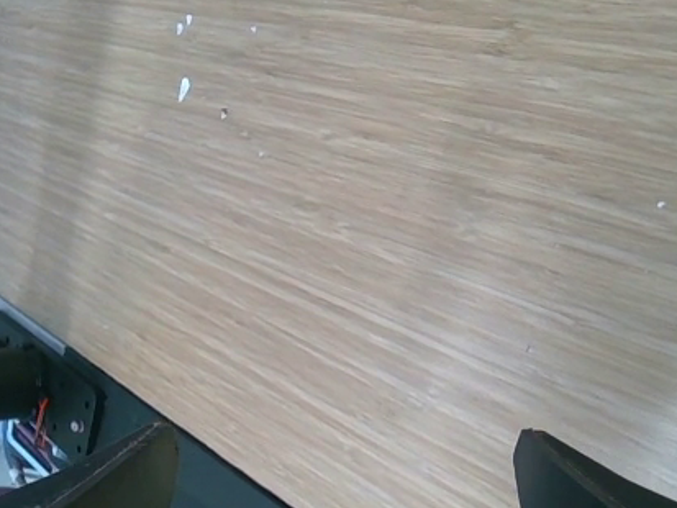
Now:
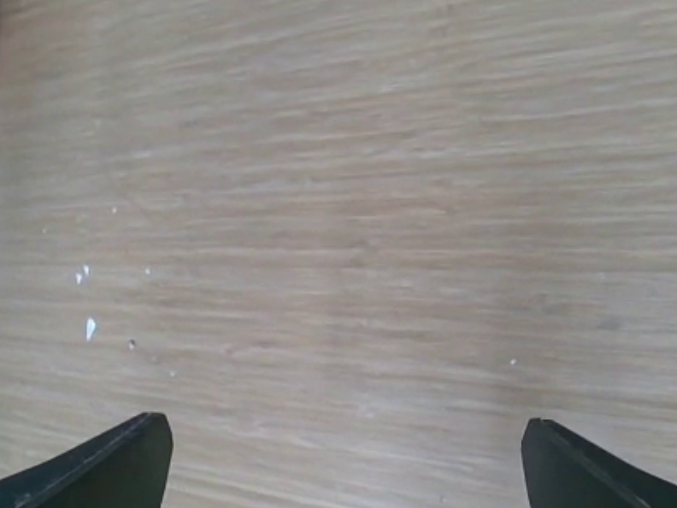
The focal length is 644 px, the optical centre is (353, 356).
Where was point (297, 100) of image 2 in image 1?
out of view
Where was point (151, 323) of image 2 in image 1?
[248, 92]
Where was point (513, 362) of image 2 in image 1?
[661, 205]
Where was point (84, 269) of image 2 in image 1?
[186, 18]
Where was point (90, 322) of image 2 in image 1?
[185, 81]
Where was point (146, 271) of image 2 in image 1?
[252, 28]
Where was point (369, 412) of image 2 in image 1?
[469, 234]
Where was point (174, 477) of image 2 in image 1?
[244, 267]
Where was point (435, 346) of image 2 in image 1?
[567, 169]
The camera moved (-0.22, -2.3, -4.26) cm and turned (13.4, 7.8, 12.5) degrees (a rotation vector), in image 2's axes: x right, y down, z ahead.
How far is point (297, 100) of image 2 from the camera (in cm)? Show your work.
Match in image 1: out of view, so can't triangulate
Estimated depth ≈ 39.7 cm
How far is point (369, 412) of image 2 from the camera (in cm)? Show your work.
Match in image 1: (469, 234)
Lens distortion: small
Corrected for the turn = (469, 234) rotated by (-13.4, -7.8, -12.5) degrees = (367, 374)
Shift in y = 374 − 412 = -38 px
Pixels from centre = 374 − 356 = 18 px
Depth = (focal length × move down − pixels from centre × move ahead) / shift = (644 × (-2.3) − 18 × (-4.26)) / (-38) = (-1481.2 − (-76.68)) / (-38) = -1404.52 / (-38) = 37.0 cm
